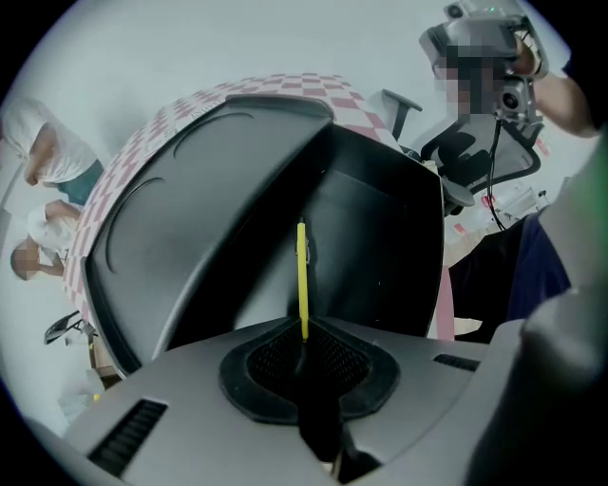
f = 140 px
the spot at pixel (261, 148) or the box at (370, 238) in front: The spot at pixel (261, 148).
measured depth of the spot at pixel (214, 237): 6.8 cm.
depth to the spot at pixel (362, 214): 14.2 cm.
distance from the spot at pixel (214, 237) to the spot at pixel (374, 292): 13.0 cm.
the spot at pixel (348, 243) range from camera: 13.2 cm.
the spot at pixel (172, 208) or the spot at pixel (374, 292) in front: The spot at pixel (172, 208).
